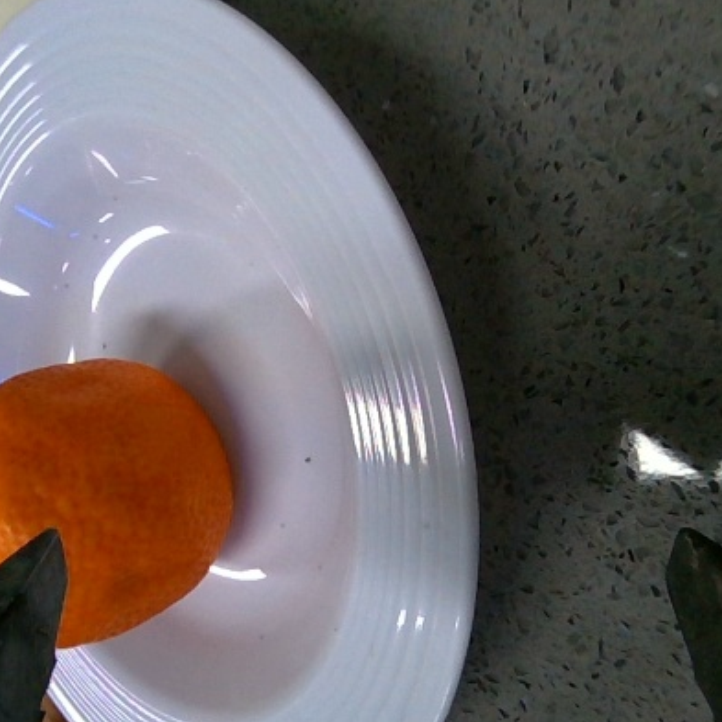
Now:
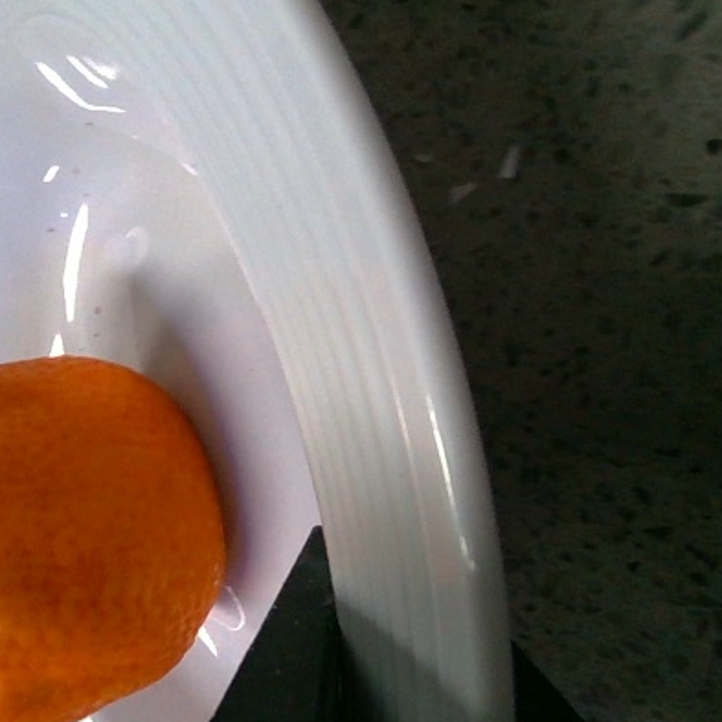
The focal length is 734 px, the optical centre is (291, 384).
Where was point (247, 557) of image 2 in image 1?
[251, 498]
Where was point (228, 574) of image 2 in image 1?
[234, 515]
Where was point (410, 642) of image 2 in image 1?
on the gripper
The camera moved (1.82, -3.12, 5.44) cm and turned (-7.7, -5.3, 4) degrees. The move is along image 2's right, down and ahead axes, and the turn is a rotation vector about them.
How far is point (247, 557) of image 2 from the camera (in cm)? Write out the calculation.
Match in image 1: (251, 498)
Lens distortion: small
Without the rotation = (251, 498) rotated by (7.7, 5.3, -4) degrees = (324, 399)
Parallax in y = 399 - 557 = -158 px
Pixels from centre = 399 - 384 = 15 px
Depth = (focal length × move down - pixels from centre × move ahead) / parallax = (734 × (-3.12) - 15 × 5.44) / (-158) = (-2290.08 - 81.6) / (-158) = -2371.68 / (-158) = 15.0 cm
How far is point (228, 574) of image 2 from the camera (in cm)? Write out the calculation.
Match in image 1: (234, 515)
Lens distortion: small
Without the rotation = (234, 515) rotated by (7.7, 5.3, -4) degrees = (308, 416)
Parallax in y = 416 - 574 = -158 px
Pixels from centre = 416 - 384 = 32 px
Depth = (focal length × move down - pixels from centre × move ahead) / parallax = (734 × (-3.12) - 32 × 5.44) / (-158) = (-2290.08 - 174.08) / (-158) = -2464.16 / (-158) = 15.6 cm
